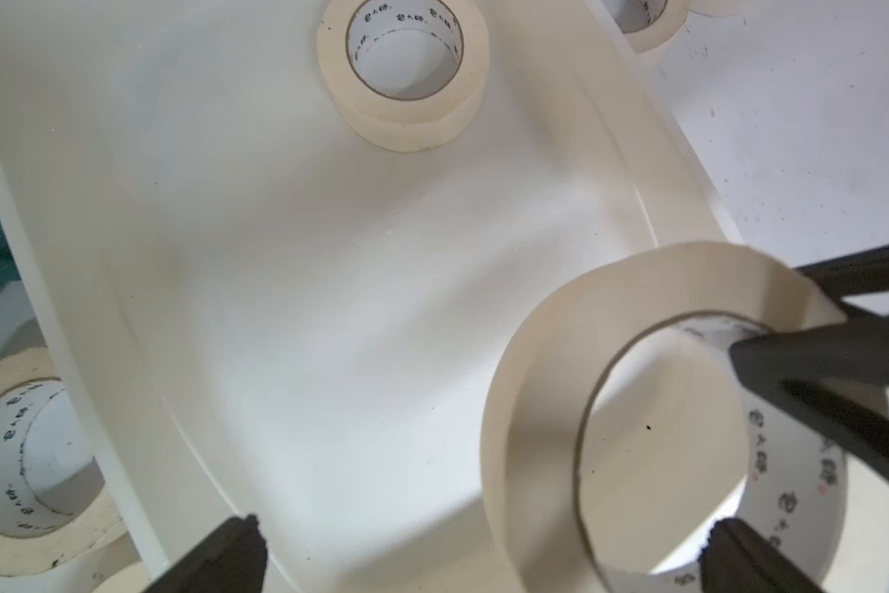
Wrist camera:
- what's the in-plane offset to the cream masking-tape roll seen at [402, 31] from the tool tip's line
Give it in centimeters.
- 6.3 centimeters to the left and 8.8 centimeters up to line up with the cream masking-tape roll seen at [402, 31].
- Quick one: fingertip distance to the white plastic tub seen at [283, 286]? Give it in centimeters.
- About 26.4 centimeters from the white plastic tub.
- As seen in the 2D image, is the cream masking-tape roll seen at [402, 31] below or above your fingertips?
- In the 2D image, the cream masking-tape roll seen at [402, 31] is above the fingertips.
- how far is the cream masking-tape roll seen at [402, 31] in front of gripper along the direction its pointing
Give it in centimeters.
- About 33.6 centimeters.
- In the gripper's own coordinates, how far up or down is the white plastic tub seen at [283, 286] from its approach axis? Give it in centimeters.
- The up/down offset of the white plastic tub seen at [283, 286] from the tool axis, in the gripper's own frame, is 5.8 centimeters down.
